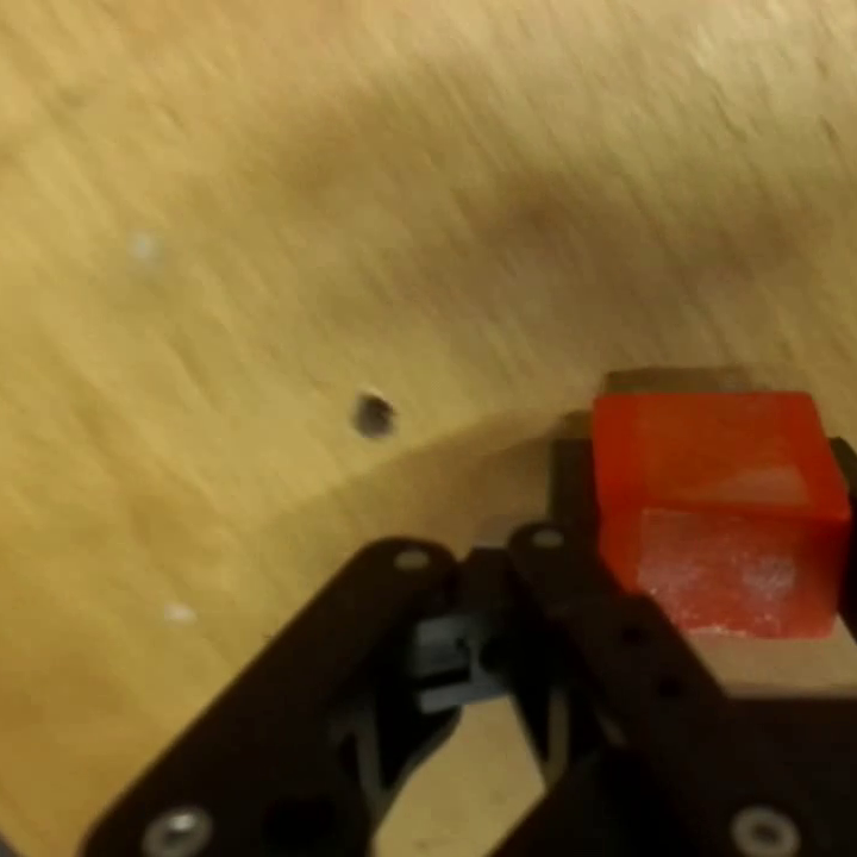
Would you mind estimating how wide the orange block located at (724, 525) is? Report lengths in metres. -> The orange block located at (724, 525): about 0.040 metres.
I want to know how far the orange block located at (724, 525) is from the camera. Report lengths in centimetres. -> 14.0 centimetres from the camera.
